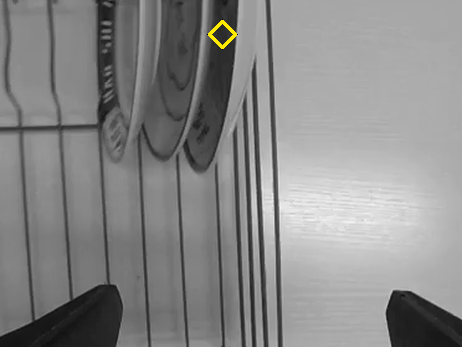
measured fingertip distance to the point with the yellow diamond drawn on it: 145 mm
